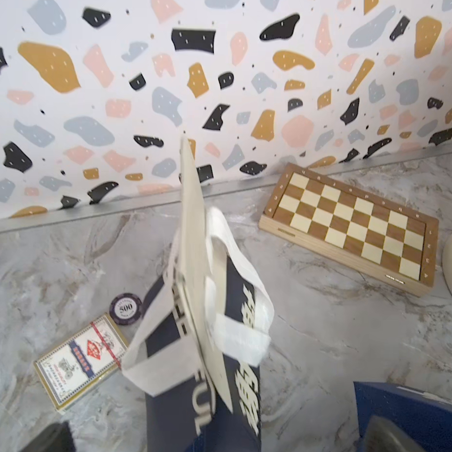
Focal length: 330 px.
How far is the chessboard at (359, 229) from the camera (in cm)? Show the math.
True size ≈ 23.2 cm
Opposite edges: (272, 193), (434, 260)
Apparent size = √((434 − 272)² + (260 − 193)²) = 175 px
Depth = focal length × true size / apparent size = 330 × 23.2 / 175 = 43.7 cm
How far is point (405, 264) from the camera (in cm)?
43.2
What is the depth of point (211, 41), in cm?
37.6
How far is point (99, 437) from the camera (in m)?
0.329
